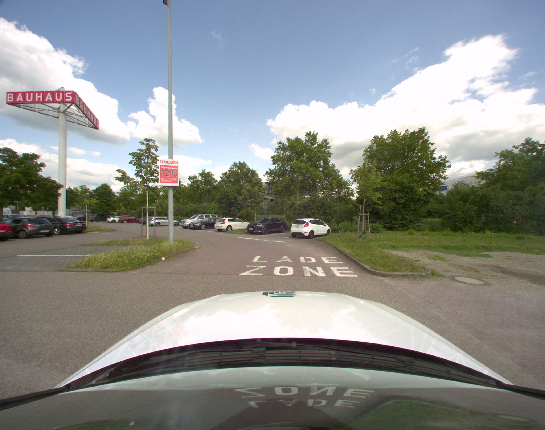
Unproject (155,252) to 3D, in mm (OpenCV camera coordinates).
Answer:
(-4423, 1411, 7449)

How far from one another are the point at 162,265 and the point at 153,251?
5.64ft

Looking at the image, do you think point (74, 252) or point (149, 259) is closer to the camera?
point (149, 259)

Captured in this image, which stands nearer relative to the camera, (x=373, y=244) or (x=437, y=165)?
(x=373, y=244)

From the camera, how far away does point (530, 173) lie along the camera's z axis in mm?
19309

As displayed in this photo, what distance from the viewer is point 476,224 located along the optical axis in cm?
1560

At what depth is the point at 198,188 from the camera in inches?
2074

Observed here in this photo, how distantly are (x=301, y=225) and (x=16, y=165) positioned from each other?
2375cm

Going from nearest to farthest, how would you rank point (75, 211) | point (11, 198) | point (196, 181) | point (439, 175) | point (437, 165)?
point (11, 198) → point (437, 165) → point (439, 175) → point (196, 181) → point (75, 211)

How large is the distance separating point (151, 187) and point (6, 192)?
13049 mm

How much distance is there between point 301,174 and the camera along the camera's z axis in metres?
37.6

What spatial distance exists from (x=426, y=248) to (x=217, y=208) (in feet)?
96.7

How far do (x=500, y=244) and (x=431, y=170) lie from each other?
20.1m

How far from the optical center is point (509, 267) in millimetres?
5994

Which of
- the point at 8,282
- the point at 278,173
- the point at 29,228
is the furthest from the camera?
the point at 278,173

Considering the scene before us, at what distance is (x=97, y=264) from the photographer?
5.87 meters

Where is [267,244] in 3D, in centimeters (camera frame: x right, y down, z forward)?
(-51, 170, 1144)

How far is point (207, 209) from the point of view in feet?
133

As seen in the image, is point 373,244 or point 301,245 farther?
point 301,245

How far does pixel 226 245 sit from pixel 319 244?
198 inches

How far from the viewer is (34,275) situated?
531 centimetres

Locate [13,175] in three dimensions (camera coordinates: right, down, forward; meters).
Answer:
(-19.74, -2.84, 15.30)

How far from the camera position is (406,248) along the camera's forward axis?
889 centimetres
